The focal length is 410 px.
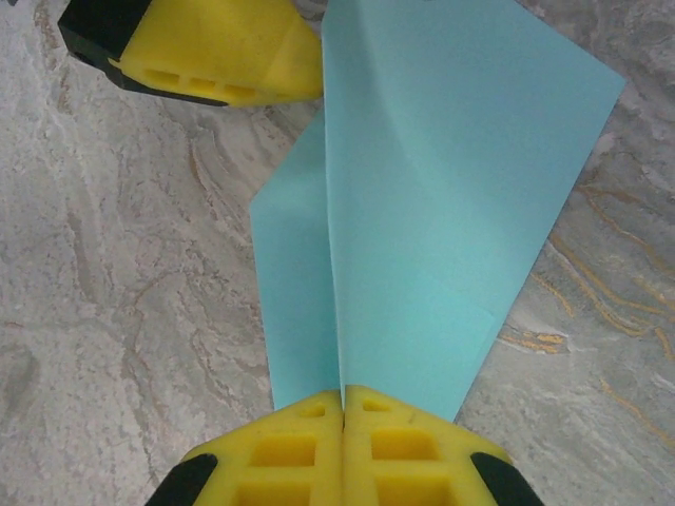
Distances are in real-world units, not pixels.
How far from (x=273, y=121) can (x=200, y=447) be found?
0.13 metres

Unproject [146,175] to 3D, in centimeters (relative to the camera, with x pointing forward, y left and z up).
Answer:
(17.4, 8.2, 3.3)

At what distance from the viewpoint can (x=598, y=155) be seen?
0.13 m

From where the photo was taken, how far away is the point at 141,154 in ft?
0.59

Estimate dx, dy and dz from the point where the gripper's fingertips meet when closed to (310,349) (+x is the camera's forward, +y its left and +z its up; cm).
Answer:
(3.6, 1.0, 0.5)

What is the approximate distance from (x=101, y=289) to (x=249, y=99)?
9.1cm

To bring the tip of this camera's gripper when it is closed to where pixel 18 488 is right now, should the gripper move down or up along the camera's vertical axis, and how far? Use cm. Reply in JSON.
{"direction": "down", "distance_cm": 4.2}

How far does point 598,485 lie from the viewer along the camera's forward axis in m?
0.10

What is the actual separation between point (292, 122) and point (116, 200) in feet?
0.27

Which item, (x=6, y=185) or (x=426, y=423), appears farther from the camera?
(x=6, y=185)

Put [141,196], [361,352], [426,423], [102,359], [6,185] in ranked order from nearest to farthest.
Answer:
[426,423] < [361,352] < [102,359] < [141,196] < [6,185]

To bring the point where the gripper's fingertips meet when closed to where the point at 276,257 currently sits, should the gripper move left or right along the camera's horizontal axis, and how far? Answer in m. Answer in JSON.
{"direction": "left", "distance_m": 0.023}

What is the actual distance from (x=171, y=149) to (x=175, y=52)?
6.4cm

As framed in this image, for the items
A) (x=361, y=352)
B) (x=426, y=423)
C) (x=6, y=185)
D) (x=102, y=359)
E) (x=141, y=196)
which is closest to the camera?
(x=426, y=423)

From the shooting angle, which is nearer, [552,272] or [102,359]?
[552,272]

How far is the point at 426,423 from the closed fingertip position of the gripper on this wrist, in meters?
0.03

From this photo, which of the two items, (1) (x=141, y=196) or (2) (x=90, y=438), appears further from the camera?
(1) (x=141, y=196)

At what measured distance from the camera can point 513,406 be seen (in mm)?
113

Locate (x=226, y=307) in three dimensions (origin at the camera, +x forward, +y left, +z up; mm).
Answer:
(143, 39, -19)

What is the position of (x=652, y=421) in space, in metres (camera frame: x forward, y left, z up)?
(0.105, -0.080, -0.043)

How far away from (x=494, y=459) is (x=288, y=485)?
31 millimetres

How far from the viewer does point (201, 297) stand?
5.75 inches

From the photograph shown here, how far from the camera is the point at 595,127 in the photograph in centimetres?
13.8

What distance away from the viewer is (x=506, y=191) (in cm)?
13.4

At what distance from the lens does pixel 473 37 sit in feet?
0.51

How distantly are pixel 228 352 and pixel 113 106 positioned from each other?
0.14 meters

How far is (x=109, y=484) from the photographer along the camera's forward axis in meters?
0.13
